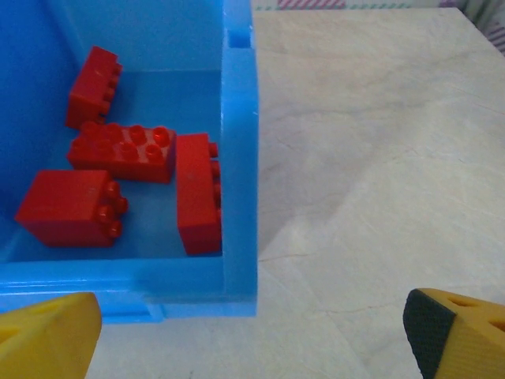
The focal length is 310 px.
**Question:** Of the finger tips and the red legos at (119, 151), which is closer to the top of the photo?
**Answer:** the red legos at (119, 151)

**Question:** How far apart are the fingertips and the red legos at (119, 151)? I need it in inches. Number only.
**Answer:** 5.6

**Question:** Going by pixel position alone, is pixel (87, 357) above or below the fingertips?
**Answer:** below

